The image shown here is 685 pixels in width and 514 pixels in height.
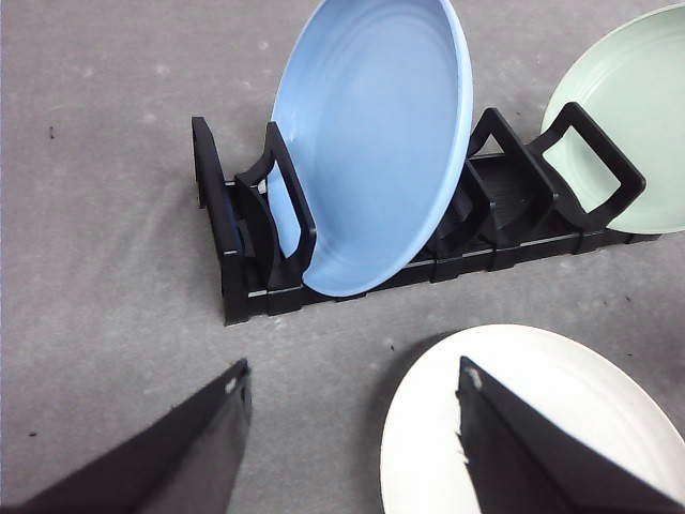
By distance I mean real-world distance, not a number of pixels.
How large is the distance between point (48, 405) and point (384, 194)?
0.233 meters

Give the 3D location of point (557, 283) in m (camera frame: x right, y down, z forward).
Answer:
(0.169, 0.023, 0.411)

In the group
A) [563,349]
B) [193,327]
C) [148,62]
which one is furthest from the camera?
[148,62]

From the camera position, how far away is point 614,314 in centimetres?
40.2

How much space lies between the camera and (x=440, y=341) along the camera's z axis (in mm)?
356

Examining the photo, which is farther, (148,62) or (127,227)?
(148,62)

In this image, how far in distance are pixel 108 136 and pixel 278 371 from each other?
258 mm

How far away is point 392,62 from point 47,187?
0.274 meters

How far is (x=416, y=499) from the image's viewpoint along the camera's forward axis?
28.1cm

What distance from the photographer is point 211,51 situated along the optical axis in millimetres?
517

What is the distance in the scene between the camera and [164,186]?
39.4 centimetres

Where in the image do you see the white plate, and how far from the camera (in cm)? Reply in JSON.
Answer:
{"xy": [585, 410], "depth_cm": 33.9}

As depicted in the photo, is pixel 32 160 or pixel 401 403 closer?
pixel 401 403

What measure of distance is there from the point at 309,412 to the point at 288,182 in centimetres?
14.9

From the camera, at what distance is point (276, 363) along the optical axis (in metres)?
0.322

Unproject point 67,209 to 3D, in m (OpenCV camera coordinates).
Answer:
(-0.214, -0.035, 0.363)

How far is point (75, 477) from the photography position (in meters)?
0.075

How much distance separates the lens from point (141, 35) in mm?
511
